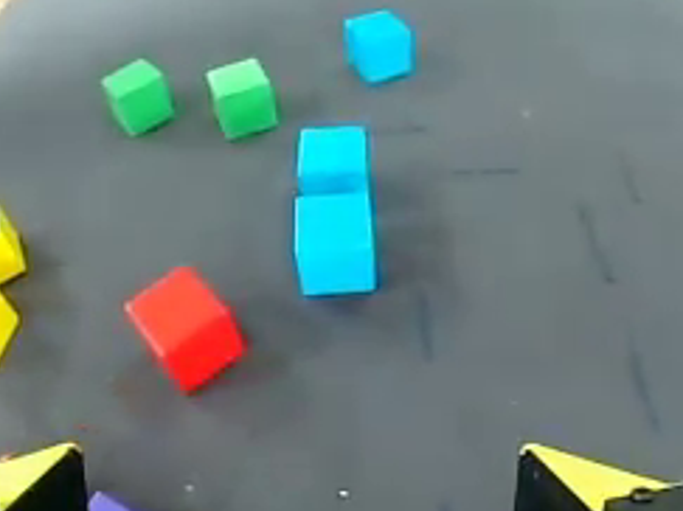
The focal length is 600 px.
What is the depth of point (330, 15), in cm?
41.0
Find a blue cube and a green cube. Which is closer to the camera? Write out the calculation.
Blue cube: pixel (338, 259), depth ≈ 23.1 cm
Green cube: pixel (243, 99), depth ≈ 30.7 cm
Comparison: 23.1 < 30.7
Closer: blue cube
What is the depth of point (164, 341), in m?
0.204
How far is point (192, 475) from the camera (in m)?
0.200
